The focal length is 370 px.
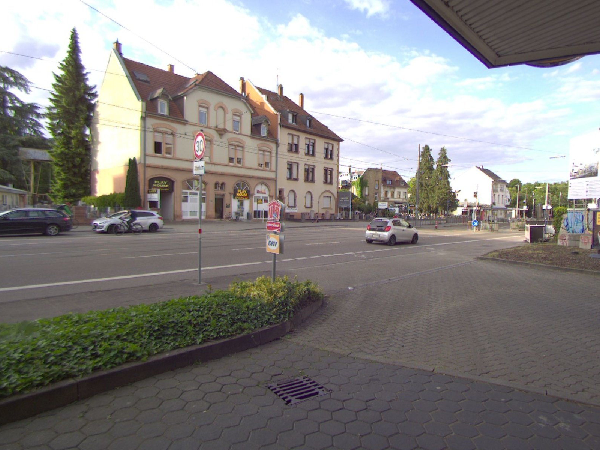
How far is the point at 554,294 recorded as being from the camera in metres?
7.00

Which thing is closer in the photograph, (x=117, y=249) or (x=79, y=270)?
(x=79, y=270)

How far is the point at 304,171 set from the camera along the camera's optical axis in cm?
5190

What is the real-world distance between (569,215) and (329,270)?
15.2 metres

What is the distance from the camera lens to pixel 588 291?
703cm

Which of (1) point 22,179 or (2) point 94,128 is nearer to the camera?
(2) point 94,128

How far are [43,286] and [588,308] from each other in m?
10.6

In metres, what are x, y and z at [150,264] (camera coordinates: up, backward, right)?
(-1.13, -11.12, -4.35)

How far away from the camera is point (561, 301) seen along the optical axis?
6.40 metres

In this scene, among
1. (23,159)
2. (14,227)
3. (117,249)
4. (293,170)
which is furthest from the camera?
(23,159)

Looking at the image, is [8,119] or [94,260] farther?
[8,119]

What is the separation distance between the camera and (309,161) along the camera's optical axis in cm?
4919

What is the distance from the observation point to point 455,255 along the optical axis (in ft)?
46.8

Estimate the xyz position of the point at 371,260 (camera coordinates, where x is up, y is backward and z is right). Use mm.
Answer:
(-1170, -12519, 2438)

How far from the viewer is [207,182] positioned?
38400 mm

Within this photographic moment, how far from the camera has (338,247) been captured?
55.2 feet

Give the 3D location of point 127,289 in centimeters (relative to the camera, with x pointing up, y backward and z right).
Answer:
(-124, -759, -343)

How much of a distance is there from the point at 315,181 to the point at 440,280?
4195 cm

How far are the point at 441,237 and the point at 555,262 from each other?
43.1ft

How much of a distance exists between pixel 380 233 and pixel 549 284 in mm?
10985

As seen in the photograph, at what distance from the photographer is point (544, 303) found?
6275 mm

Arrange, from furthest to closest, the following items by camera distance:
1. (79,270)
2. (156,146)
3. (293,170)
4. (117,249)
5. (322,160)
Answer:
(322,160), (293,170), (156,146), (117,249), (79,270)

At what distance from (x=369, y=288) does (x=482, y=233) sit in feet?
80.8
